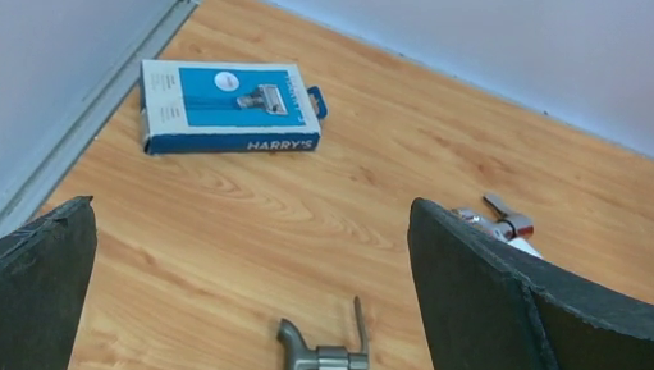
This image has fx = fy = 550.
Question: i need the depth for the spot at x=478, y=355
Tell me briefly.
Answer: The spot at x=478, y=355 lies at roughly 112 mm from the camera.

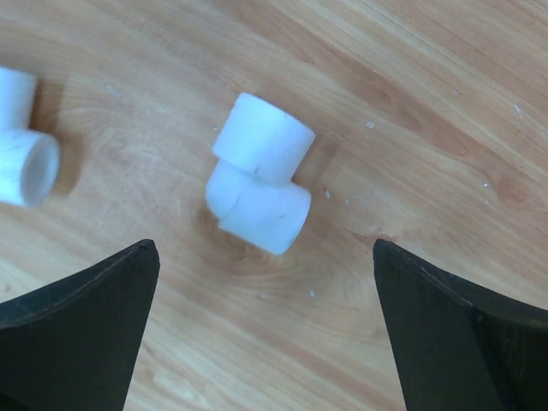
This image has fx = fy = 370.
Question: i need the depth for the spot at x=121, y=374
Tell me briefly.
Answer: The spot at x=121, y=374 lies at roughly 79 mm from the camera.

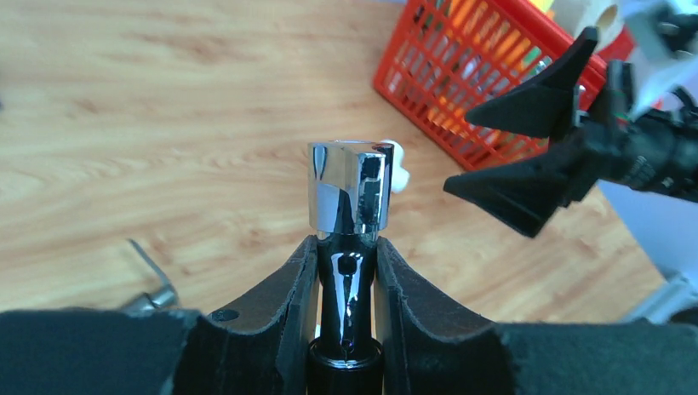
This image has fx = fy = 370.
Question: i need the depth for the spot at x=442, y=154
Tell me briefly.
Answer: The spot at x=442, y=154 lies at roughly 582 mm from the camera.

